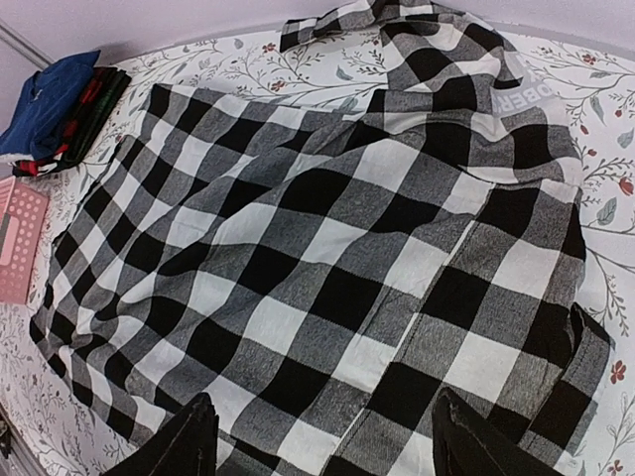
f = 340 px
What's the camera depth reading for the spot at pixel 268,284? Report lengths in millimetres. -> 270
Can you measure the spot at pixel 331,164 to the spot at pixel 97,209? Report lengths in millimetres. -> 318
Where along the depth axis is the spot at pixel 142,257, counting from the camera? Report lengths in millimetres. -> 315
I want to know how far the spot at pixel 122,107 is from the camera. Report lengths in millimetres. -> 449
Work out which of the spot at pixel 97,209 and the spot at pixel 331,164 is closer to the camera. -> spot at pixel 331,164
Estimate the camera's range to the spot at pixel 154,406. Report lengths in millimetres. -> 275
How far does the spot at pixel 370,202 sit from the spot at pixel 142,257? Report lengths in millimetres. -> 233
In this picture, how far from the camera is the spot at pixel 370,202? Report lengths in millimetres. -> 267
